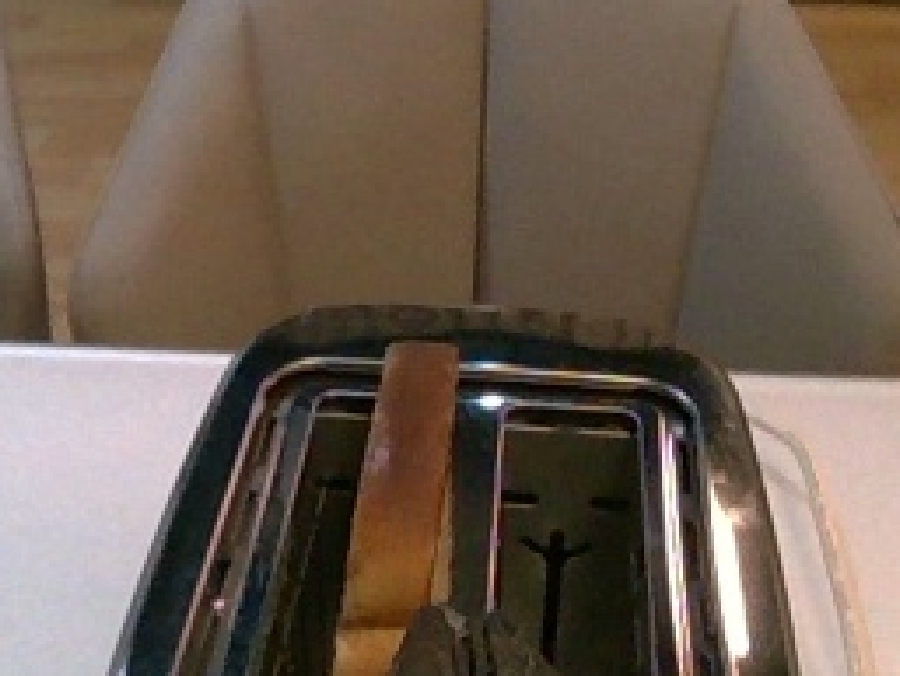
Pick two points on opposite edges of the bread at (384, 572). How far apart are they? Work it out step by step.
Physical size: about 2.1 cm
Opposite edges: (348, 567), (442, 580)
Apparent size = sqrt((442 - 348)^2 + (580 - 567)^2) = 95 px
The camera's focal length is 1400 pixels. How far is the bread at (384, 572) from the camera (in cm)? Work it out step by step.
Depth = focal length * physical size / apparent size = 1400 * 2.1 / 95 = 30.9 cm
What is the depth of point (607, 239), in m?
0.894
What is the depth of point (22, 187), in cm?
87.0
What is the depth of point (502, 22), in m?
0.885
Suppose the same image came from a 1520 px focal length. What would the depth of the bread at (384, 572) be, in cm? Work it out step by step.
Depth = focal length * physical size / apparent size = 1520 * 2.1 / 95 = 33.6 cm
